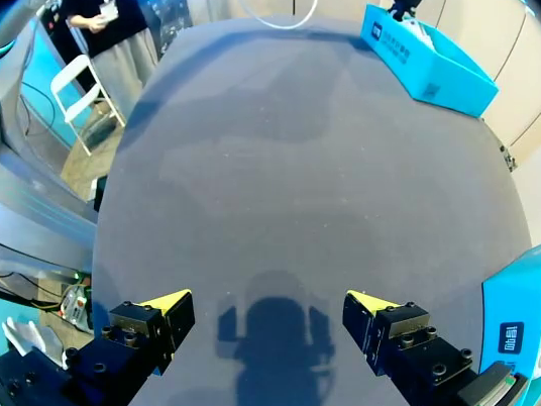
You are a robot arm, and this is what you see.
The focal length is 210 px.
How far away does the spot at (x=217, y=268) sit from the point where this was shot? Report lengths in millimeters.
About 243 mm.

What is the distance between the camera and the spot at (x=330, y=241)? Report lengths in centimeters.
About 25 cm.

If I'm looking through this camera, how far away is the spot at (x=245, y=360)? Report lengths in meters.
About 0.20 m.

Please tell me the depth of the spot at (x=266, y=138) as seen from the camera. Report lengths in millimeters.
About 319 mm.

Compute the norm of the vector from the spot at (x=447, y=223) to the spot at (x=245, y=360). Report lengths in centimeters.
About 35 cm.

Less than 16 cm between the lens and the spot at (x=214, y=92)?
No.

